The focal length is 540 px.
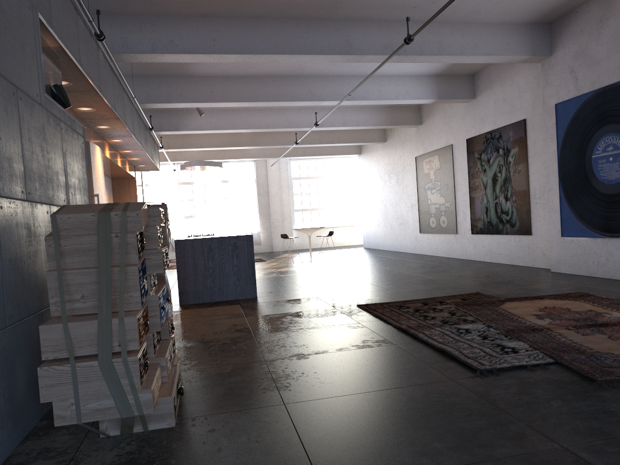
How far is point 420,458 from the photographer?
239 centimetres

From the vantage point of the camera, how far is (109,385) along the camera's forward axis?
2673 mm

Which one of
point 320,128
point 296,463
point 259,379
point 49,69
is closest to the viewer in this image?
point 296,463

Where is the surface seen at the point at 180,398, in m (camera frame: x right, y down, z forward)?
(-0.98, 1.00, 3.47)

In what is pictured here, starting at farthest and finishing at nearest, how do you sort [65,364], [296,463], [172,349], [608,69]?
[608,69]
[172,349]
[65,364]
[296,463]

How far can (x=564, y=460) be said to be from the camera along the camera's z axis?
228 cm

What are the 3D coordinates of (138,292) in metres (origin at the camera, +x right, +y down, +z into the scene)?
(-1.07, 0.27, 2.97)

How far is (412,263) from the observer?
1230 cm

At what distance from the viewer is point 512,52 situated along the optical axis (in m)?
8.38

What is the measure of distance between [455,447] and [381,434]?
0.39 metres

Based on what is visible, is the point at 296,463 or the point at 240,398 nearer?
the point at 296,463

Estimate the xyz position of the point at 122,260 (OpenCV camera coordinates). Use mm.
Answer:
(-1123, 88, 2864)

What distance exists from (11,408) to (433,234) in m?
12.0

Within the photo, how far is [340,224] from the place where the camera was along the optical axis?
22.8m

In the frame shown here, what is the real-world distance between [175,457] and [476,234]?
33.0ft

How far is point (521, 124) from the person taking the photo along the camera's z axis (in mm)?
9846

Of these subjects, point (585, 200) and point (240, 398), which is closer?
point (240, 398)

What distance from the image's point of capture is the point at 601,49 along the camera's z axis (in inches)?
294

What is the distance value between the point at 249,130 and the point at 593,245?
8.51 meters

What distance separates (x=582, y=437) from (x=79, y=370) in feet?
7.98

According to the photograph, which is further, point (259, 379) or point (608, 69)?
point (608, 69)

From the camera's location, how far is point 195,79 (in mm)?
10075

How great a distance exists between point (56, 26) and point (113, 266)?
2.57m
